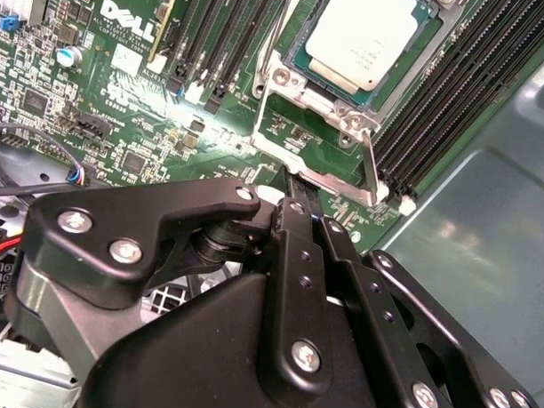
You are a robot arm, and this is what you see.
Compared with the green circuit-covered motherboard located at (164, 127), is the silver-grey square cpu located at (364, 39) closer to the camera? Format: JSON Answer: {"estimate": true}
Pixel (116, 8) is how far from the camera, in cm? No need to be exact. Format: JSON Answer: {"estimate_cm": 17}
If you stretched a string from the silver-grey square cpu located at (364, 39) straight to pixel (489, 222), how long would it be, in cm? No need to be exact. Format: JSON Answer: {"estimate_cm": 11}
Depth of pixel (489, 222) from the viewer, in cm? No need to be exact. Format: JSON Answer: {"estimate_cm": 17}
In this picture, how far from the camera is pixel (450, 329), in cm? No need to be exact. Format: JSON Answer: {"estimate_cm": 10}
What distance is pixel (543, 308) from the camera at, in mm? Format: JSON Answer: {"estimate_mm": 133}
